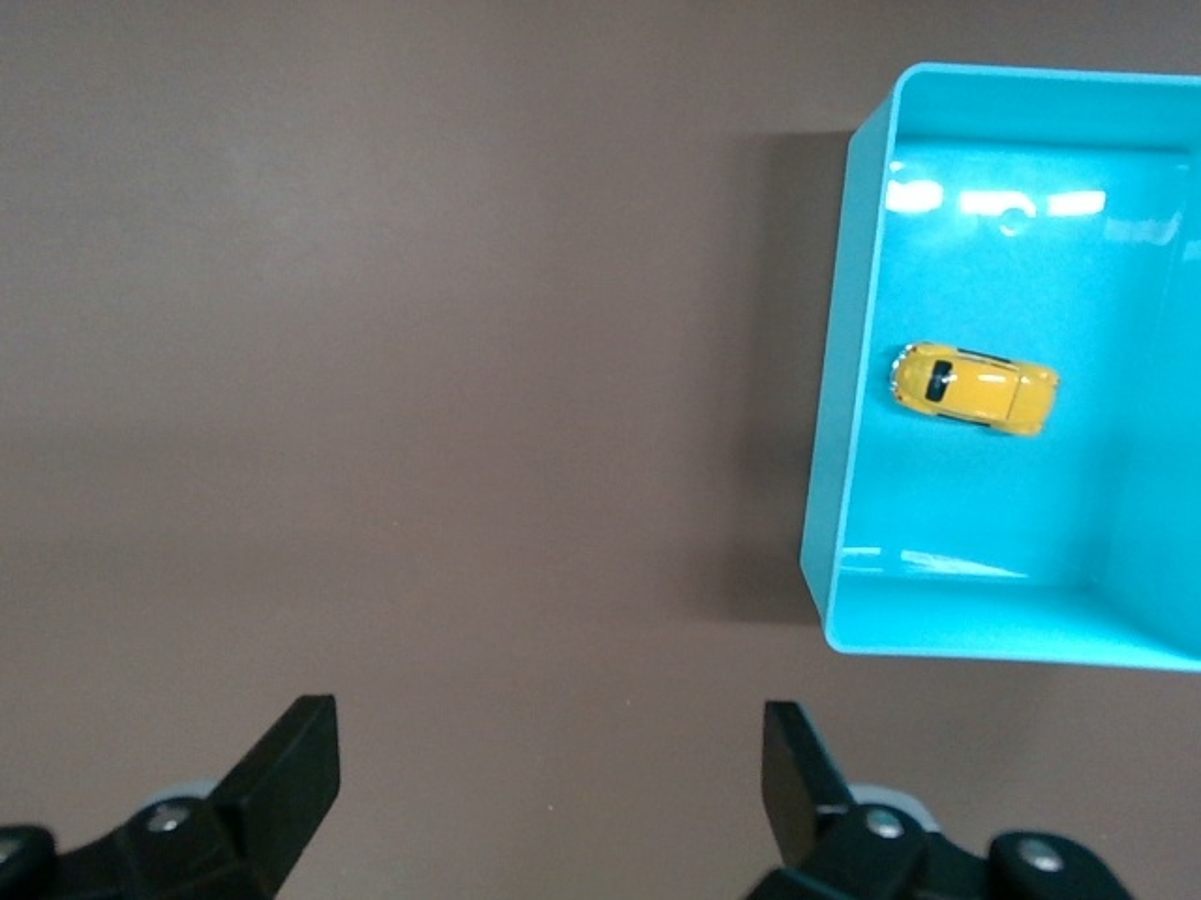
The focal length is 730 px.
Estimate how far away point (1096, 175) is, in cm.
46.0
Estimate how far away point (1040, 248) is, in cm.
47.1
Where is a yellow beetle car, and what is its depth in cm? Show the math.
Position in the image: (1006, 394)
Edges: (891, 368), (1050, 404)
Apparent span = √((1050 - 891)² + (404 - 368)²) = 163 px
Real span ≈ 10.1 cm
Depth = focal length × real span / apparent span = 730 × 10.1 / 163 = 45.2 cm
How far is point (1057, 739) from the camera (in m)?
0.55
